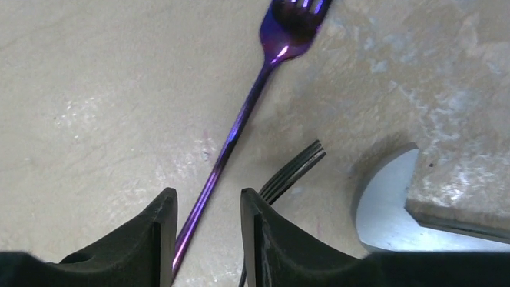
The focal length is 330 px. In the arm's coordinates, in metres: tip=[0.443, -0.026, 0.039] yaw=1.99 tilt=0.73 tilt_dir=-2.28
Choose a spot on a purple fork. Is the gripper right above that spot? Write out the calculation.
Purple fork: at (290, 25)
Spot straight below the gripper: (227, 177)
Offset right in the picture: about 0.030 m
Offset up in the picture: about 0.072 m
Picture right, in the arm's axes = (cos(yaw), sin(yaw)) = (cos(1.99), sin(1.99)) = (-0.407, 0.913)
Picture up, in the arm's axes = (-sin(yaw), cos(yaw)) = (-0.913, -0.407)
Move = offset right * picture right + offset up * picture up = 0.030 * (-0.407, 0.913) + 0.072 * (-0.913, -0.407) = (-0.078, -0.002) m
New position = tip + move = (0.443, -0.026) + (-0.078, -0.002) = (0.365, -0.028) m
Distance to move = sqrt((-0.078)^2 + (-0.002)^2) = 0.078 m
Lined up (within 0.02 m)? 0.078 >= 0.02, so no
